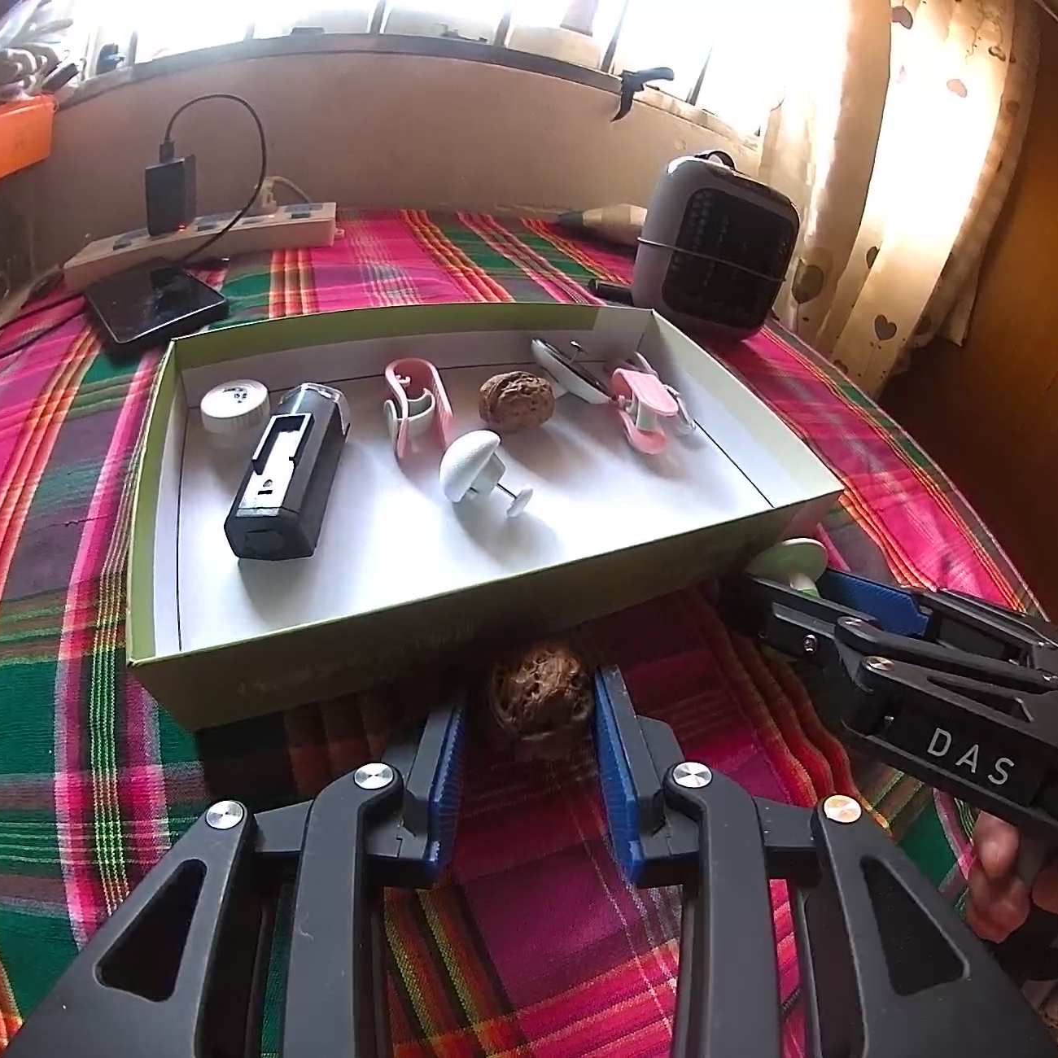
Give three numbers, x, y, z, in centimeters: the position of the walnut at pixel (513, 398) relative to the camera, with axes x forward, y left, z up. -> [18.4, 0.6, 5.9]
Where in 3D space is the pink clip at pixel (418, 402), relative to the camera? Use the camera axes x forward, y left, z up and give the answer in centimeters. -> [18.3, 4.3, 5.8]
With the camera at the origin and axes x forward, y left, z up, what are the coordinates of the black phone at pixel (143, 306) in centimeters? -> [21.2, 23.8, 15.2]
